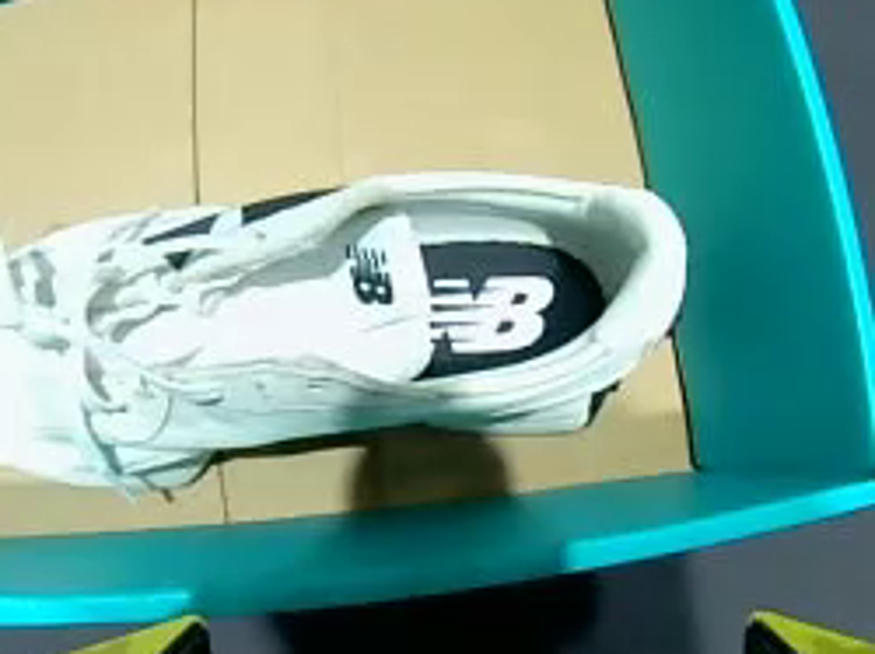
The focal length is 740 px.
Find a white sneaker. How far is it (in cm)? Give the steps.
Pixel: (124, 347)
Opposite edges: (297, 200), (313, 434)
Span in the image = √((313 − 297)² + (434 − 200)²) = 235 px
Physical span ≈ 7.2 cm
Depth = focal length × physical span ÷ span in the image = 740 × 7.2 ÷ 235 = 22.7 cm
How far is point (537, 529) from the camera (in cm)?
21.8
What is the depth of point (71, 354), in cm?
22.0
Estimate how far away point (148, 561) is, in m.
0.212
